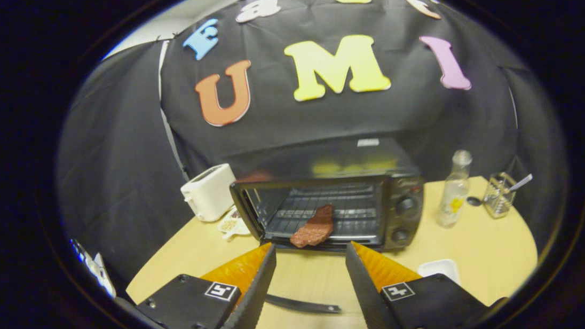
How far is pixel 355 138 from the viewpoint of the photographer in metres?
0.58

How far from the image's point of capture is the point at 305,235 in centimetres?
32.7

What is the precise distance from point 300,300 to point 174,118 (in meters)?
1.05

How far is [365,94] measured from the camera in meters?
0.52

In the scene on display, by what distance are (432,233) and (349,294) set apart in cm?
23.8

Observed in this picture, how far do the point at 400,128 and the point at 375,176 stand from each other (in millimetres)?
419

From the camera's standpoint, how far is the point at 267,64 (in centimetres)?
57.7

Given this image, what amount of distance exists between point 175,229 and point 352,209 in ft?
2.53

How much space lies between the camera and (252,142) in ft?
2.30

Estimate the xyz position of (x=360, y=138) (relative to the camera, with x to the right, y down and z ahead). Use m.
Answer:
(0.237, -0.111, 0.569)

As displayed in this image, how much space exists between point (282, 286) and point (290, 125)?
0.58m

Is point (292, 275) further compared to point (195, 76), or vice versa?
point (195, 76)

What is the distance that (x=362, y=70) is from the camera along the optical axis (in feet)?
1.62

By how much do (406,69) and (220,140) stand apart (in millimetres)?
845

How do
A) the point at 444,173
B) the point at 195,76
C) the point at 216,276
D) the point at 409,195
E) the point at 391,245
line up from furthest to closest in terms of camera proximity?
the point at 195,76 > the point at 444,173 > the point at 391,245 > the point at 409,195 > the point at 216,276

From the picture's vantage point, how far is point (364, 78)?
500 mm

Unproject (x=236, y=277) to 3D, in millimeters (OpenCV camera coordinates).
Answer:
(-38, 79, 81)

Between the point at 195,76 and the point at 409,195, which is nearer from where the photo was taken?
the point at 409,195

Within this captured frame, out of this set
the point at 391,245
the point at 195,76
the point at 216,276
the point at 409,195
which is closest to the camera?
the point at 216,276

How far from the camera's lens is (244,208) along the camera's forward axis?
0.34 metres

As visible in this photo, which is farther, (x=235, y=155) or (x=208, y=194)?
(x=235, y=155)

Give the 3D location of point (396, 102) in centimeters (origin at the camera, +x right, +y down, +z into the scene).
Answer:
(35.3, -25.7, 48.1)

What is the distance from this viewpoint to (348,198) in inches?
17.23
